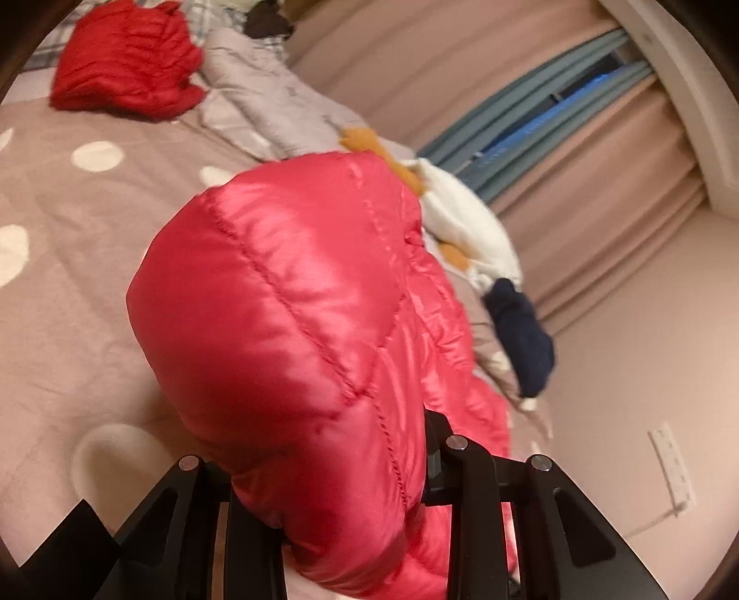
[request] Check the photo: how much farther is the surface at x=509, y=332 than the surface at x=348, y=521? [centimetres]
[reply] approximately 59.1 centimetres
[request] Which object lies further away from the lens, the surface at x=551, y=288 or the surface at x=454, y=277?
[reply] the surface at x=551, y=288
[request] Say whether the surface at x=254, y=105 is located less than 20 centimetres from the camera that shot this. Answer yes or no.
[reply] no
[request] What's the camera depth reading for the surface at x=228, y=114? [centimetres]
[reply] approximately 42.0 centimetres
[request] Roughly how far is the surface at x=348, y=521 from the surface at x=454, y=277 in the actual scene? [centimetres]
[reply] approximately 54.2 centimetres
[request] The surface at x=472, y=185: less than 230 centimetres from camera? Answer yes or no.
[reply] yes
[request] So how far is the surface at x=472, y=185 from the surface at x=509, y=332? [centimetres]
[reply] approximately 82.7 centimetres
